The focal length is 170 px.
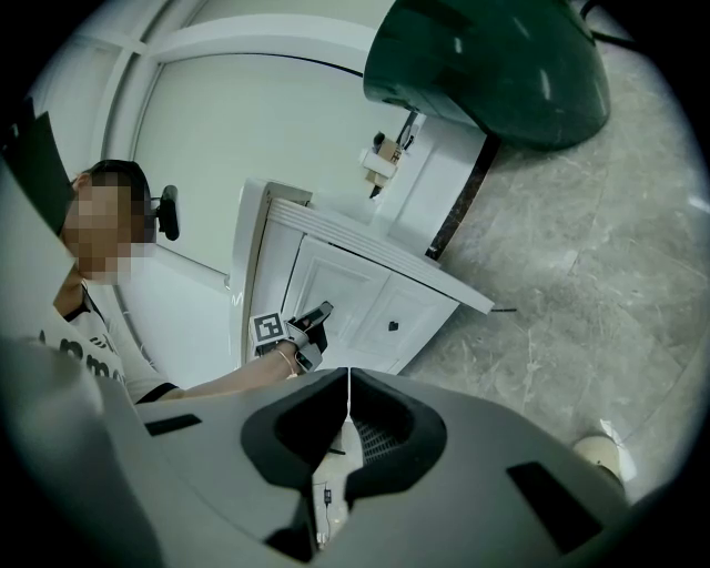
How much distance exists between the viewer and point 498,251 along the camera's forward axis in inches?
20.13

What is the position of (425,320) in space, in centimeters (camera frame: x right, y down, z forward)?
(21.8, 10.6, 48.6)

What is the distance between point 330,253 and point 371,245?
9.5 centimetres

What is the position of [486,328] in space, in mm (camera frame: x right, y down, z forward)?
(450, 148, 477)

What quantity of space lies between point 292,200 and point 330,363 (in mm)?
538

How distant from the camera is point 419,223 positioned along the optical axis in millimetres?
769

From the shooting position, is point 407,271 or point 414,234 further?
point 414,234

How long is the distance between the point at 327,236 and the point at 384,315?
263 millimetres

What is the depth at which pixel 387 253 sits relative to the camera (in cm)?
38.6

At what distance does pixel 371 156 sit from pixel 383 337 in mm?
774

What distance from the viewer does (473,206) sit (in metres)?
0.69

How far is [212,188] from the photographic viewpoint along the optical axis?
78.8cm

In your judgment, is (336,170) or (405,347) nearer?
(405,347)

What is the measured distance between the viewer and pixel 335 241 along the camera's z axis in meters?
0.36

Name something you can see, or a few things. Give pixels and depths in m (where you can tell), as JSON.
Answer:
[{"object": "black knob", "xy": [392, 326], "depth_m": 0.476}, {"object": "dark green basin", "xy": [488, 68]}]

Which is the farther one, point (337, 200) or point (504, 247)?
point (337, 200)

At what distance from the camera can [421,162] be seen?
24.99 inches

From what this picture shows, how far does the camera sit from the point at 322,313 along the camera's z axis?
15.08 inches
